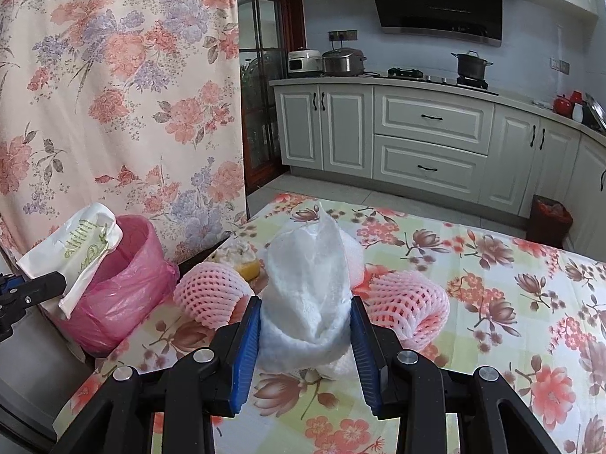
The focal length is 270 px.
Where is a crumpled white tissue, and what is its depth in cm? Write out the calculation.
Position in the image: (310, 291)
Endpoints: (263, 290), (352, 295)
Apparent size = √((352 − 263)² + (295 − 290)²) = 89 px
True size ≈ 3.7 cm
Distance from the camera = focal length × true size ÷ apparent size = 270 × 3.7 ÷ 89 = 11.2 cm
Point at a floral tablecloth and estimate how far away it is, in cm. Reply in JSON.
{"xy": [525, 322], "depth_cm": 25.8}
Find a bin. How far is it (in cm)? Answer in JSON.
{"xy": [125, 282], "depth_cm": 28.3}
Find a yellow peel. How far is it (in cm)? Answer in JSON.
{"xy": [245, 262], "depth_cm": 37.2}
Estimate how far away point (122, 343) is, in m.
0.292
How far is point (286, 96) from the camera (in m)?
1.788
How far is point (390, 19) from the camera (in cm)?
142.6
